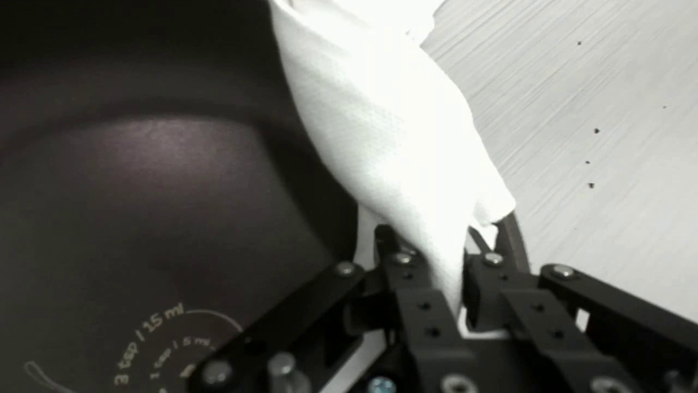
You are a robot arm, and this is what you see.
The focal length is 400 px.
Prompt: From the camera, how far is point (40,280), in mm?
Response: Point (40,280) sits 169 mm from the camera.

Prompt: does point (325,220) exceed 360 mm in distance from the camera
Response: no

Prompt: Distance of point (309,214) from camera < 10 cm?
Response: no

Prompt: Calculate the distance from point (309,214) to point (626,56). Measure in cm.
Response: Straight-line distance, point (309,214) to point (626,56): 26.6 cm.

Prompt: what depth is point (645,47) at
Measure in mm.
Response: From the viewpoint of this photo, point (645,47) is 301 mm away.

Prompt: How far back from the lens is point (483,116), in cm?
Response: Looking through the camera, point (483,116) is about 24.9 cm away.

